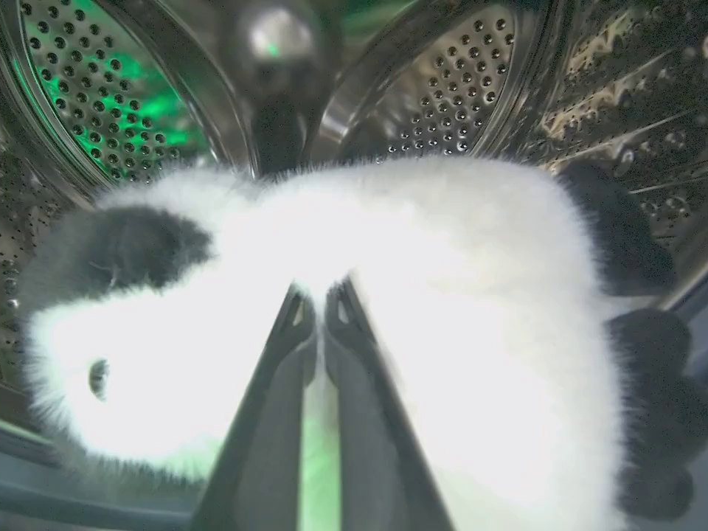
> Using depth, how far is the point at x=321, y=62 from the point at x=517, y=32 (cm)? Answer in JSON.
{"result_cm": 20.4}
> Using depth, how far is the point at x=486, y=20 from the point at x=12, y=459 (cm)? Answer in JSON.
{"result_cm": 48.8}
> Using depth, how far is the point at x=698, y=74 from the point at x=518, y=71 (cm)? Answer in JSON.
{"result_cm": 16.0}
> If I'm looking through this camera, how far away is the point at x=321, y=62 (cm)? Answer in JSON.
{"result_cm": 35.6}
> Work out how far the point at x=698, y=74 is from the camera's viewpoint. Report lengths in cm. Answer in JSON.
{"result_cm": 26.6}
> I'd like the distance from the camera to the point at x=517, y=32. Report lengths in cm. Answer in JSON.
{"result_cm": 36.8}
